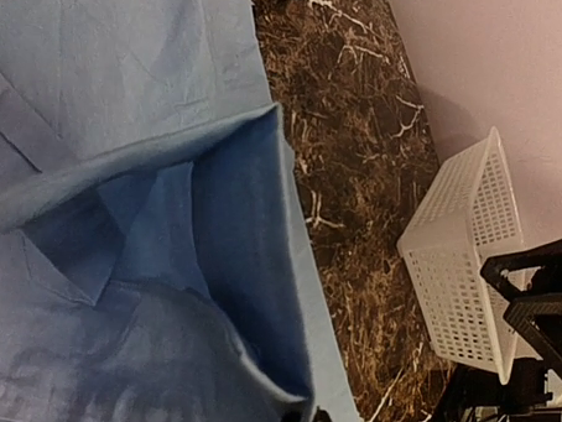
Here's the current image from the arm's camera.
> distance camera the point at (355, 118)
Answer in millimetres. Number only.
465
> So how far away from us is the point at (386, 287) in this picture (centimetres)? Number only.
45.7
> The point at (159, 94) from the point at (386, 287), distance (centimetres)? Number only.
32.3
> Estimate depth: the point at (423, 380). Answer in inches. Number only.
19.8
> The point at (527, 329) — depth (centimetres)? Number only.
22.5
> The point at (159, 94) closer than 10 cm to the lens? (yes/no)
no
